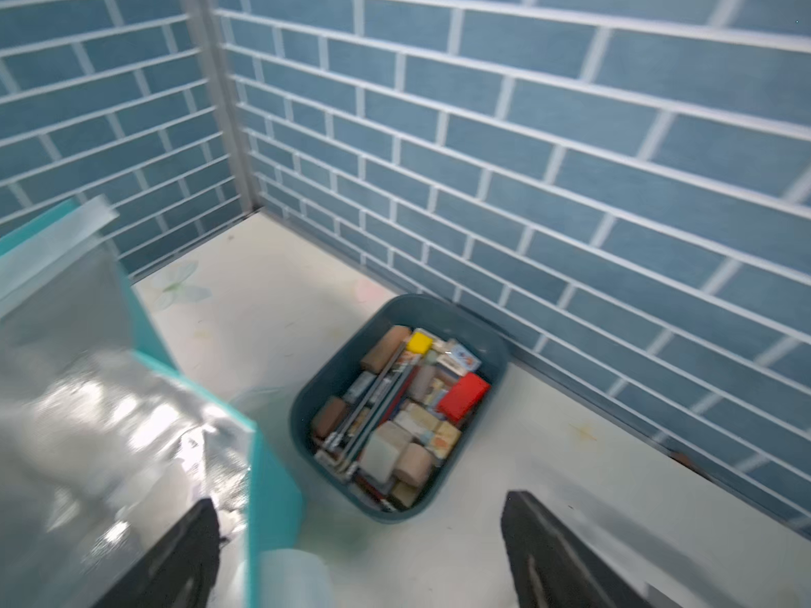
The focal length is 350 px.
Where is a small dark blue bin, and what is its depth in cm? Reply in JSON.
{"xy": [417, 311], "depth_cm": 47.7}
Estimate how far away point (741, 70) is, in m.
0.226
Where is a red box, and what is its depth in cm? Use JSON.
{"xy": [468, 391], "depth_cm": 41.1}
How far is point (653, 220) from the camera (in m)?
0.303
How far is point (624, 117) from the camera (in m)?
0.279
